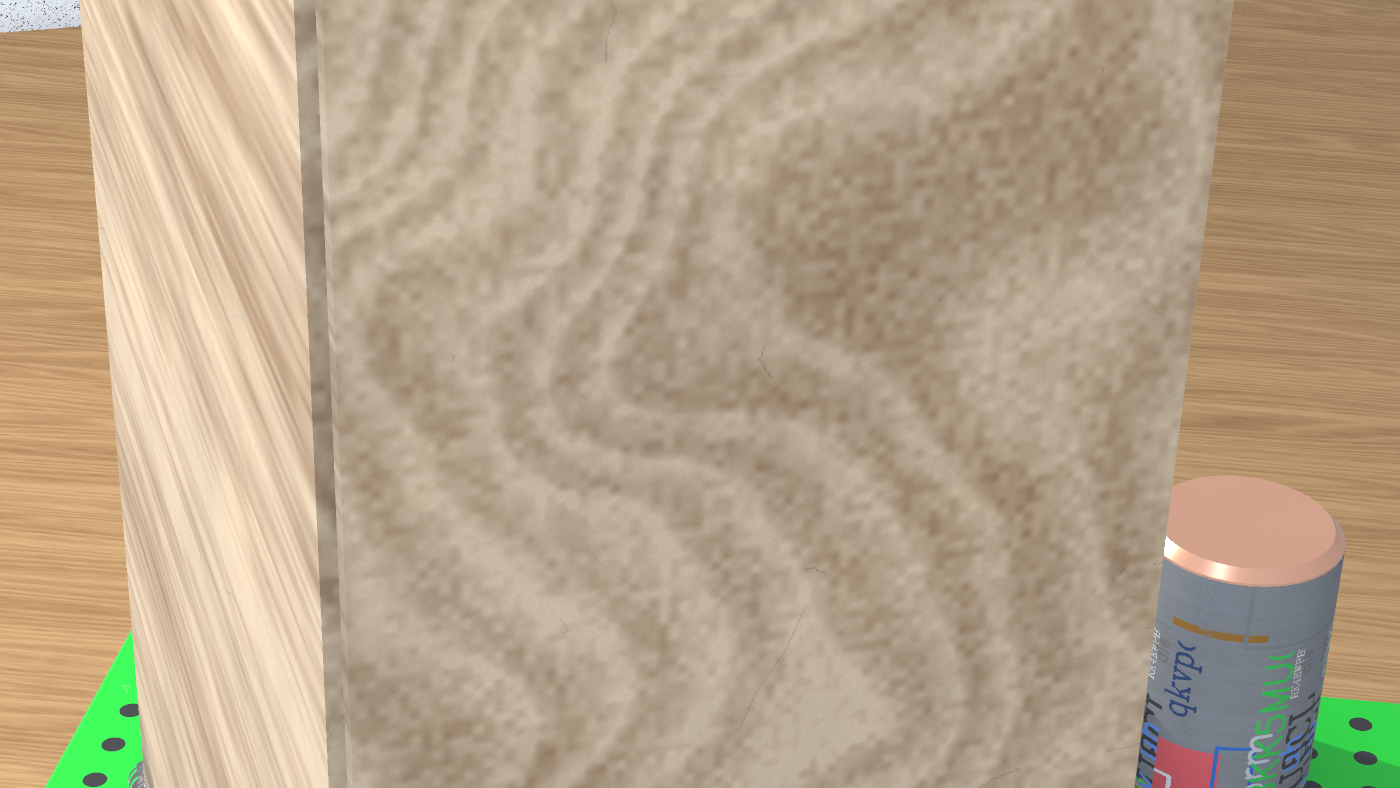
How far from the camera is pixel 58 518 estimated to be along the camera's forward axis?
114.93 inches

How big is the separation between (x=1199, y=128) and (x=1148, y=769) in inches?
22.64

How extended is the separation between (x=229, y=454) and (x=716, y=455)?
133 mm

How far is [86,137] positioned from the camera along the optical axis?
378.3 centimetres

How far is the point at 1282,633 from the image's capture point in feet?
3.29

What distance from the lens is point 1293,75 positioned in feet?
13.45

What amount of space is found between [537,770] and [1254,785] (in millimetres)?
564

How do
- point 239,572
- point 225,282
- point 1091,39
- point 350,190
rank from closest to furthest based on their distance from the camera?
point 350,190 → point 1091,39 → point 225,282 → point 239,572

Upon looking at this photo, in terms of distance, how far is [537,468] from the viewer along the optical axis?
1.634 ft

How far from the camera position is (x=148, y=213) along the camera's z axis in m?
0.67

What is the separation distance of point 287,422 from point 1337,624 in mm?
2417

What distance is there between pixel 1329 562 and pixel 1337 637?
183.9 cm

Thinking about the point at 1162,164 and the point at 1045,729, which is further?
the point at 1045,729

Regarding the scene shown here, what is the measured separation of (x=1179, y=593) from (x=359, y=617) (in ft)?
1.83

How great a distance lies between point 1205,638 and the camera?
1.01 metres

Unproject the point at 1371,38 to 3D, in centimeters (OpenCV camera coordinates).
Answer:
(102.1, -54.0, 424.1)

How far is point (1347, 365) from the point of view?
330.1 centimetres

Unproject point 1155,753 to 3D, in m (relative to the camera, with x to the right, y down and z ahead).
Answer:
(0.170, 0.134, 1.042)

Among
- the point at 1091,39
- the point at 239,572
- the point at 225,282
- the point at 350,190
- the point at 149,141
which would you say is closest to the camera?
the point at 350,190

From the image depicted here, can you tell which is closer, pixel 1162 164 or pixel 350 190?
pixel 350 190

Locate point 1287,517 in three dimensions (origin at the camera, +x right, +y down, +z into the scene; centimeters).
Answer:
(21.6, 4.5, 102.6)

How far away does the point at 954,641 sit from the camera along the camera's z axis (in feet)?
1.80

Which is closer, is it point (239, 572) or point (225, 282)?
point (225, 282)
